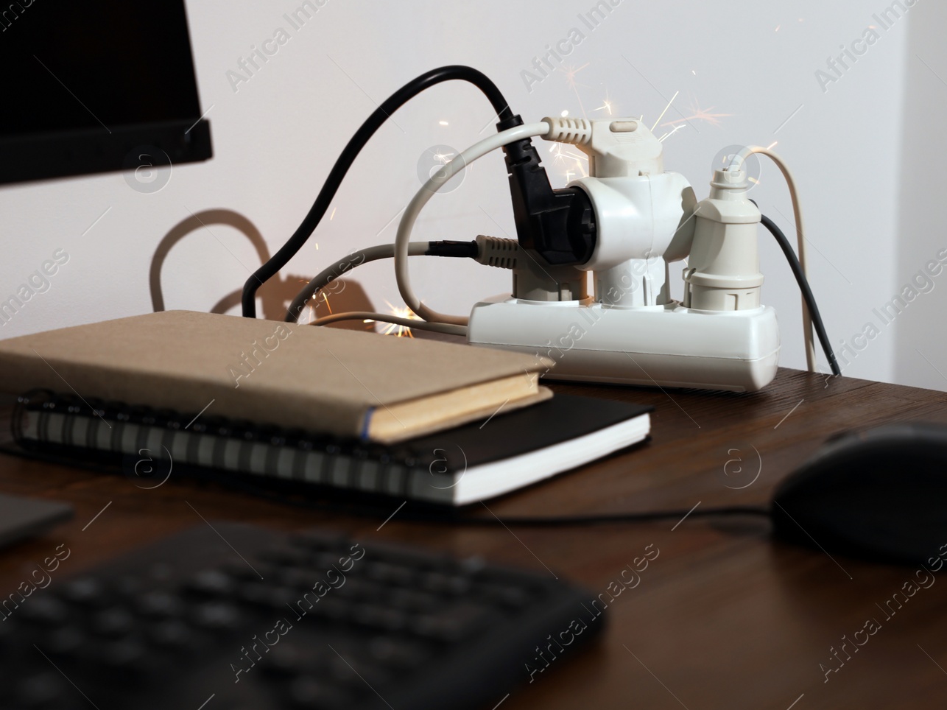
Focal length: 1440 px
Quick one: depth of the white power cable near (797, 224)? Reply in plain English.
I'd estimate 760 mm.
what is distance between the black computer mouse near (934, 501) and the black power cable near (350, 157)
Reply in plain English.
They're about 358 mm apart.
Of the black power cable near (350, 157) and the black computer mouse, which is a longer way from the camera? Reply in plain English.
the black power cable
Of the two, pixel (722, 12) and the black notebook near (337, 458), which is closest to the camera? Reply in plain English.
The closer one is the black notebook near (337, 458).
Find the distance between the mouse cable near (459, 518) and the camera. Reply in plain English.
Close to 485 mm.
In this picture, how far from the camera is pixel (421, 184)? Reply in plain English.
It's about 867 mm away.
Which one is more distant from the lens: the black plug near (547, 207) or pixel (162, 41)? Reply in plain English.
That would be the black plug near (547, 207).
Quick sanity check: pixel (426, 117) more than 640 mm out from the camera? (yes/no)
Yes
